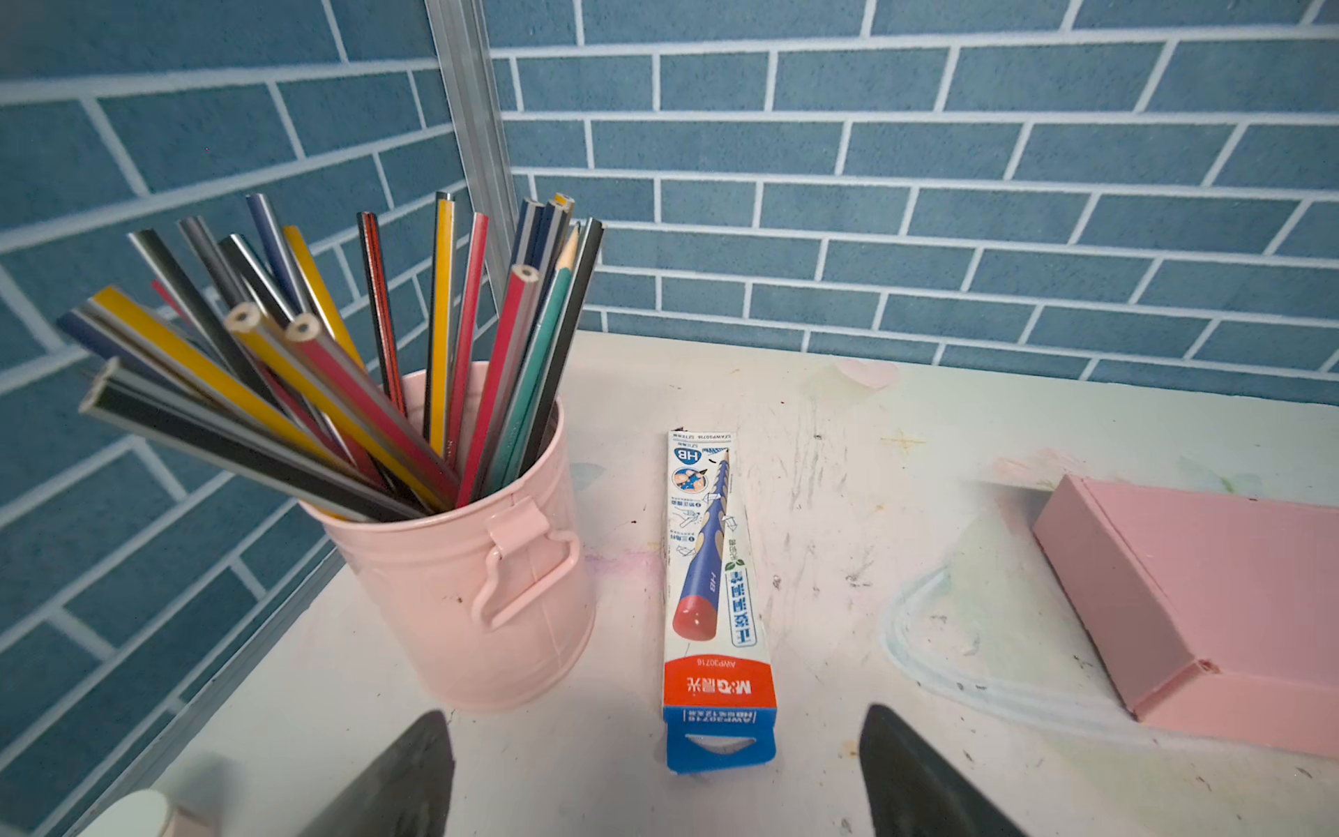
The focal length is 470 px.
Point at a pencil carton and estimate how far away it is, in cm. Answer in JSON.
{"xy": [718, 664], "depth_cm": 21.0}
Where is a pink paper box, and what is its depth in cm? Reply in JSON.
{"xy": [1201, 579], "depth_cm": 20.4}
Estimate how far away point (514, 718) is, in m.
0.21
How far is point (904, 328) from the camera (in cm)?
45.4
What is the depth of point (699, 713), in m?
0.20
